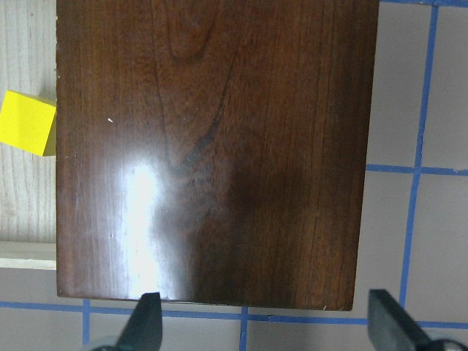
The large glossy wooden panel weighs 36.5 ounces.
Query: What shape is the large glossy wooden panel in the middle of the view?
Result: Roughly rectangular
Query: How much does the wrist need to advance for the fingertips to be even with the block at pixel (28,123)? Answer in millimeters. A rough figure will do. Don't use digits.
Result: One hundred sixty-nine millimetres.
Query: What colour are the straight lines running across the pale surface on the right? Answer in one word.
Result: Blue
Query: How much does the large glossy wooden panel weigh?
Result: The large glossy wooden panel weighs 36.5 ounces.
Query: In the gripper's own frame, what is the left/right and up/down move toward the block at pixel (28,123)? Answer in millimeters. A rough figure will do. Don't use digits.
Result: Left two hundred ten millimetres, up eighty-nine millimetres.
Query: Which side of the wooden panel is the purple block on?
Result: The left, but it's yellow
